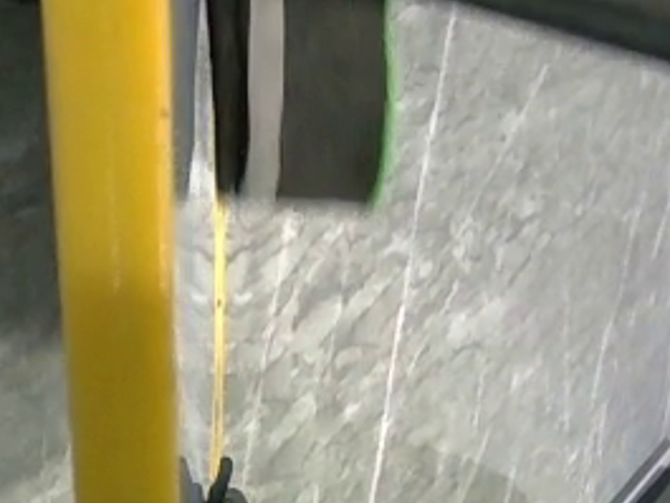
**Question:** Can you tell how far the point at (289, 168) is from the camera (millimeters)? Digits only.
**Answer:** 115

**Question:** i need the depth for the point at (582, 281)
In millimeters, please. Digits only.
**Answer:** 508

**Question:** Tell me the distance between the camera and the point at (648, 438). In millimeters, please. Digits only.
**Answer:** 642

